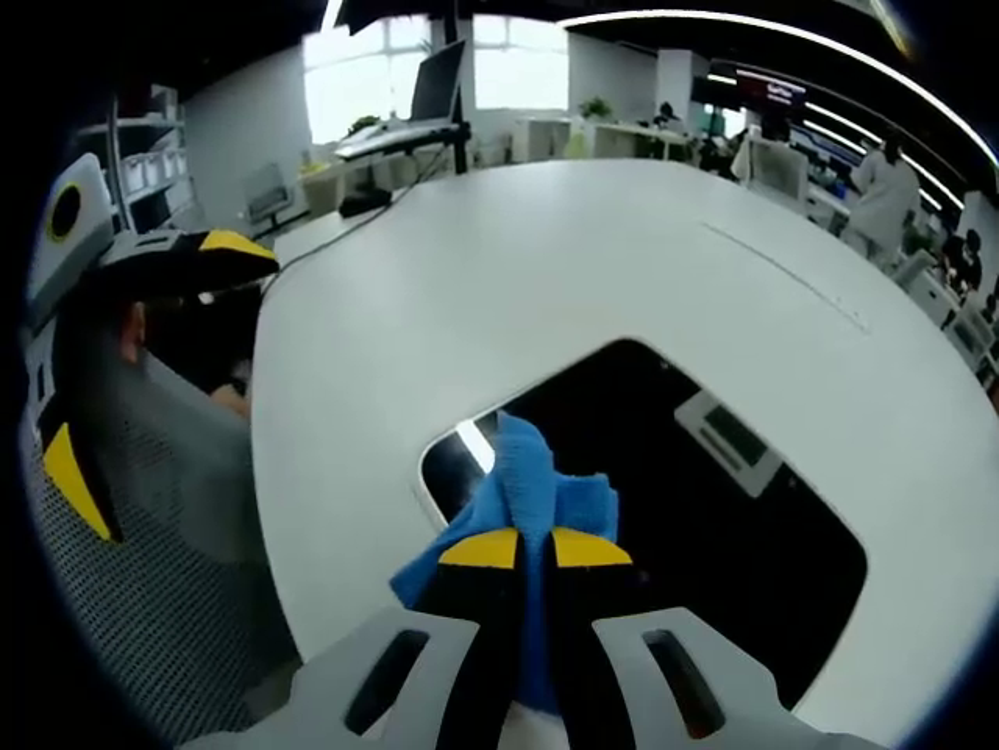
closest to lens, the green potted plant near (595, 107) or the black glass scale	the black glass scale
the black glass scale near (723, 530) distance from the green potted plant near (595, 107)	186.1 inches
